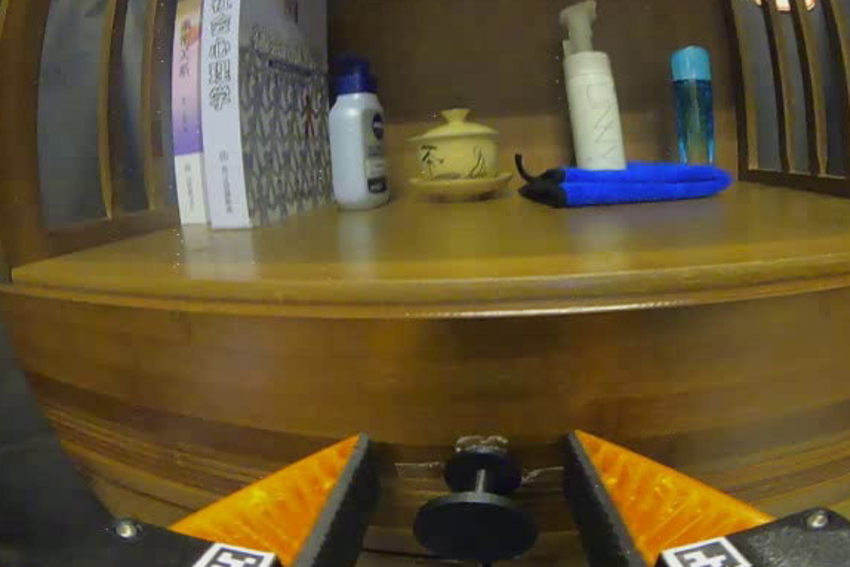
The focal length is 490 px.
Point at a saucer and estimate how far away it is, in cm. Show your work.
Location: (462, 191)
Edge pixels: (418, 190), (504, 185)
Apparent span = √((504 − 418)² + (190 − 185)²) = 86 px
Physical span ≈ 6.9 cm
Depth = focal length × physical span ÷ apparent span = 490 × 6.9 ÷ 86 = 39.3 cm
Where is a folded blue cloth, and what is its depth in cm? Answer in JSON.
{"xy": [630, 184], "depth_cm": 31.7}
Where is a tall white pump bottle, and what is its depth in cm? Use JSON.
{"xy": [594, 98], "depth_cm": 38.9}
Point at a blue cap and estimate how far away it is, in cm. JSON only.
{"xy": [356, 79], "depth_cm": 36.2}
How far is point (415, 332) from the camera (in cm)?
14.6
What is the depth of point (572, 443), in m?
0.134
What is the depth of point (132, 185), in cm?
30.5
